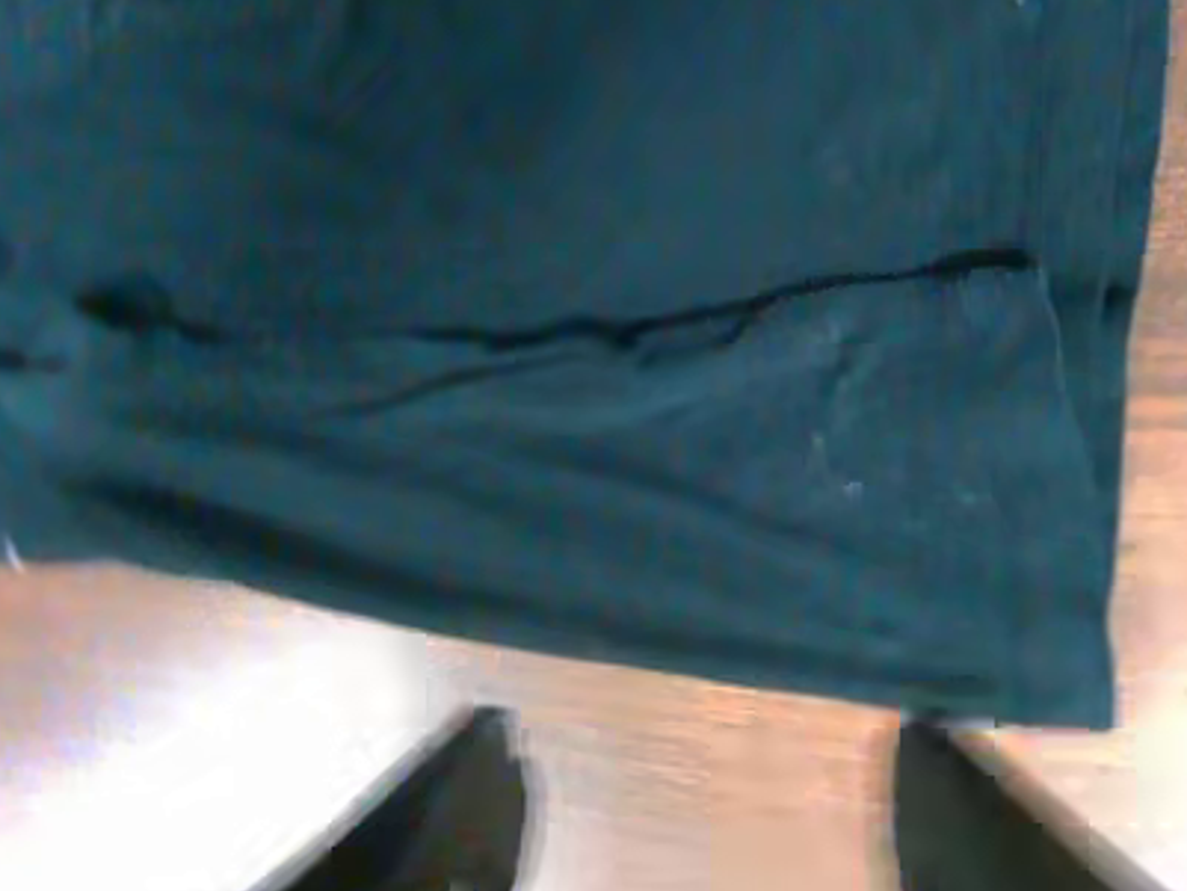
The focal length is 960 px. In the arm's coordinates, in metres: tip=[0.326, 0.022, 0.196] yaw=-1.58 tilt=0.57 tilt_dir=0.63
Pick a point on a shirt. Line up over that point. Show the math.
Shirt: at (566, 321)
Going straight down, the gripper lands at: (949, 536)
Gap right in the image ≈ -0.128 m
Gap up in the image ≈ 0.068 m
Image right, in the arm's axes = (cos(yaw), sin(yaw)) = (cos(-1.58), sin(-1.58)) = (-0.009, -1.000)
Image up, in the arm's axes = (-sin(yaw), cos(yaw)) = (1.000, -0.009)
Move = gap right × image right + gap up × image up = -0.128 × (-0.009, -1.000) + 0.068 × (1.000, -0.009) = (0.069, 0.127) m
Target = tip + move = (0.326, 0.022) + (0.069, 0.127) = (0.395, 0.149) m
Distance to move = √(0.069² + 0.127²) = 0.145 m
Lined up to begin with (within 0.02 m)? 0.145 ≥ 0.02, so no
